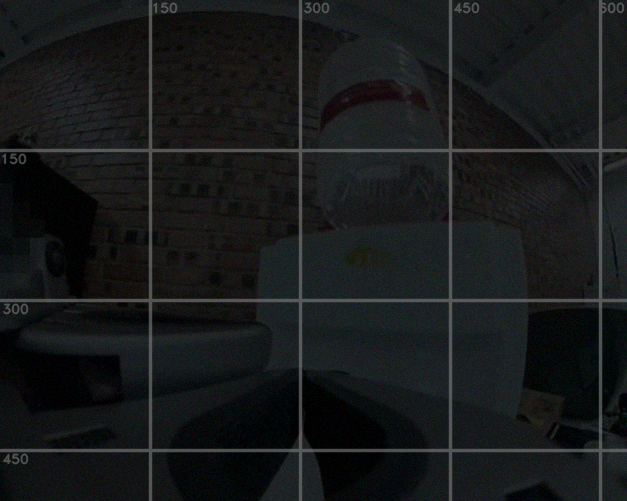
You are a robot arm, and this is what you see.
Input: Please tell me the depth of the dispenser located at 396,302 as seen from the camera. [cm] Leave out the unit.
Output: 18.8
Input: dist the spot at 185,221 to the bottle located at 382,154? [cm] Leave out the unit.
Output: 60.7
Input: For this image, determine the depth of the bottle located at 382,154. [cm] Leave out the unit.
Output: 27.2
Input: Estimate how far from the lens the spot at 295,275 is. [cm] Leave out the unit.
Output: 23.8
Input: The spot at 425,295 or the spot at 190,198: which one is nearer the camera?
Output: spot at 425,295
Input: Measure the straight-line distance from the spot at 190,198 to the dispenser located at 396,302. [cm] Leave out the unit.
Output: 69.1
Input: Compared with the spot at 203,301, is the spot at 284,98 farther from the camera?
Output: yes
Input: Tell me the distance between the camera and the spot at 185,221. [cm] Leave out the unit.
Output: 61.9
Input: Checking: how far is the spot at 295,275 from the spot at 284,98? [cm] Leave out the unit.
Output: 88.3
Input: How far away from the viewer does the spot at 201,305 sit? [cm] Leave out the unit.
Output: 58.7
